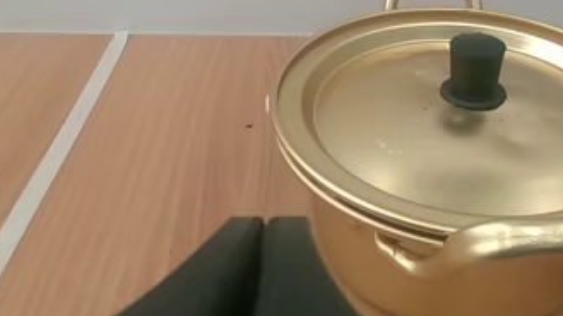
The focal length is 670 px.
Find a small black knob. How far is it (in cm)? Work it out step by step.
Position in the image: (474, 72)
Edge pixels: (473, 33), (473, 110)
Span in the image = 110 - 33 = 77 px
Real span ~ 3.3 cm
Distance from the camera = focal length * real span / span in the image = 670 * 3.3 / 77 = 28.7 cm
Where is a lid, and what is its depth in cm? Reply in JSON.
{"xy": [387, 122], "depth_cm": 27.5}
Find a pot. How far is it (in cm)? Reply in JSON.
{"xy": [471, 231], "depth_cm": 20.2}
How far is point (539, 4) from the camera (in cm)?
48.9
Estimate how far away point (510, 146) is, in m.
0.26
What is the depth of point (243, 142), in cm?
38.3
